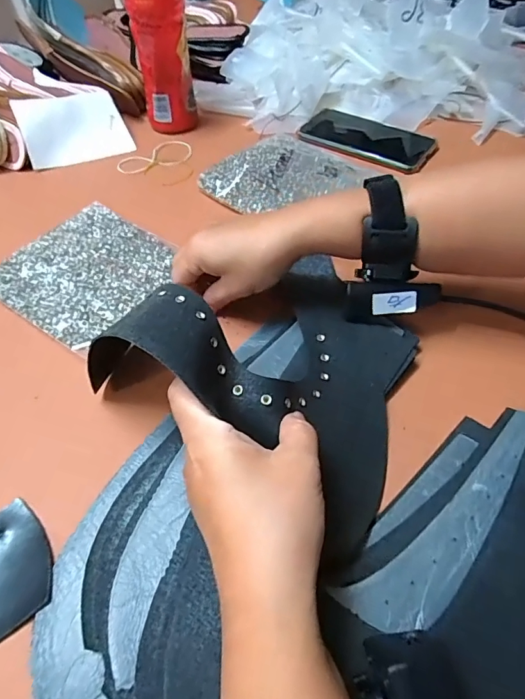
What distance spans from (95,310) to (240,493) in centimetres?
24.6

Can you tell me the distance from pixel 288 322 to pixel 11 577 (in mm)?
249

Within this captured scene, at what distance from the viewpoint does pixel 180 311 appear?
0.853 feet

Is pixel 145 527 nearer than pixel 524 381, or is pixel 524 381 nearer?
pixel 145 527

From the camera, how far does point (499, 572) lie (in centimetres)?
25.4

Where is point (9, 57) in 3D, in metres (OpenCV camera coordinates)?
(-0.331, -0.384, 0.555)

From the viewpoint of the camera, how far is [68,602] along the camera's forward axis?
26.3cm

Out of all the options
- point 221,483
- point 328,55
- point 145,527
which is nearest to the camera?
point 221,483

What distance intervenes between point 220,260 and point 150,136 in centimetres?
34.9

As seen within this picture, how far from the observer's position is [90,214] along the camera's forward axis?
0.46 m

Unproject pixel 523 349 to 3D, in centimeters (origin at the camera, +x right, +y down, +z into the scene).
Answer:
(20.4, -0.2, 36.5)

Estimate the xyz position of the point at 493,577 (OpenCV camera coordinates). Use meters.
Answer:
(0.121, 0.118, 0.252)

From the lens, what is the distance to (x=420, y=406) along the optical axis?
333mm

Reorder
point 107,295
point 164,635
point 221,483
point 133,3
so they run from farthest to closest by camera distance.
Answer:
point 133,3
point 107,295
point 164,635
point 221,483

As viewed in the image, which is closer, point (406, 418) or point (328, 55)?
point (406, 418)

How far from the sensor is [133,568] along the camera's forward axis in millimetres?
261

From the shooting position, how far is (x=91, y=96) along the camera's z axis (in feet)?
1.76

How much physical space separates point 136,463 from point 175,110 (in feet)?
1.46

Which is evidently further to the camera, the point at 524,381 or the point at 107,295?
the point at 107,295

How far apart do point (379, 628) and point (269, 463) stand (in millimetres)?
105

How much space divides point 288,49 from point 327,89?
89 mm

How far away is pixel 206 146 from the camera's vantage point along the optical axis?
567mm

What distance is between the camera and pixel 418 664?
227mm
